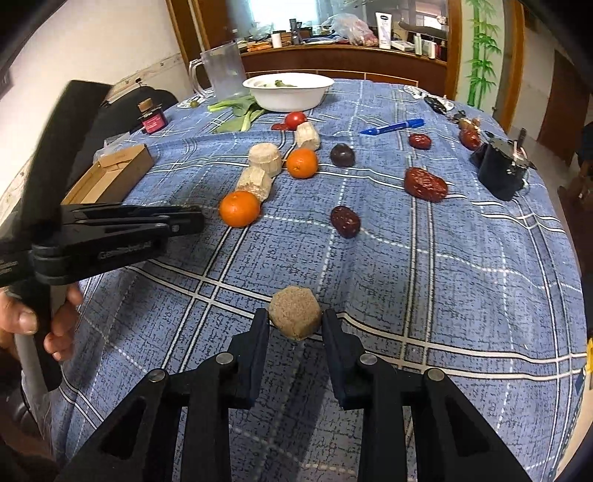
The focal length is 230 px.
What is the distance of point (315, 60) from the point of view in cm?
65.9

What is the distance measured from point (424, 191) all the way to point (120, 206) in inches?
10.54

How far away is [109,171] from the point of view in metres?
0.345

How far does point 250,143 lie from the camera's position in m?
0.276

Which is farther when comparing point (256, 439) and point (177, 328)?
point (177, 328)

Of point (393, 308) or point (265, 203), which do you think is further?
point (265, 203)

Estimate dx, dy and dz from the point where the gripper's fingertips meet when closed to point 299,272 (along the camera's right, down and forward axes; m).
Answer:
(0.003, -0.025, 0.029)

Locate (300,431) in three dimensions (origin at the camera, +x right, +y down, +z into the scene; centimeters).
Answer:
(0.4, 9.7, 9.8)

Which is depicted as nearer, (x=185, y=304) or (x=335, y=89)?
(x=185, y=304)

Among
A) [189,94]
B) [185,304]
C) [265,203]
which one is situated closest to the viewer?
[185,304]

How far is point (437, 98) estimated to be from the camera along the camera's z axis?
0.352m

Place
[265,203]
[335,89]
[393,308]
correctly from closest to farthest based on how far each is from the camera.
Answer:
1. [393,308]
2. [265,203]
3. [335,89]

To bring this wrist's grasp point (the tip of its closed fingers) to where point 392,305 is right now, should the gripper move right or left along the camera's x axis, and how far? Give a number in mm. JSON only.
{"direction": "right", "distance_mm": 63}

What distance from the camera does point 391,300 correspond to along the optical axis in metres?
0.137

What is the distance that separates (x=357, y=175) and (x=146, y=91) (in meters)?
1.476

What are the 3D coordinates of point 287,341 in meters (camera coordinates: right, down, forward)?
(-0.004, 0.052, 0.131)

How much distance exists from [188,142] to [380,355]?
366mm

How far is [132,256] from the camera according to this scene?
9.3 cm

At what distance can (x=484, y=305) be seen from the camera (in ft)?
0.383

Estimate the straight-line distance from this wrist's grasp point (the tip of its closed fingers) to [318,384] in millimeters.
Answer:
42

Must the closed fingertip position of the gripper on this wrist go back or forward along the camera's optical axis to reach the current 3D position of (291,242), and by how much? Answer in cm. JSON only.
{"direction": "forward", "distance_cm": 4.5}

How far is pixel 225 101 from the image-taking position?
38.0 cm

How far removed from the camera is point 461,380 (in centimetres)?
9.6

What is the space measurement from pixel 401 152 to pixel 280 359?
0.810 feet

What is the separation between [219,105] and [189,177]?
0.872 ft

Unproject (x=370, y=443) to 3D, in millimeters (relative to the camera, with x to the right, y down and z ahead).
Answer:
(20, 50, 42)

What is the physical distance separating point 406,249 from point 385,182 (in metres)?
0.080
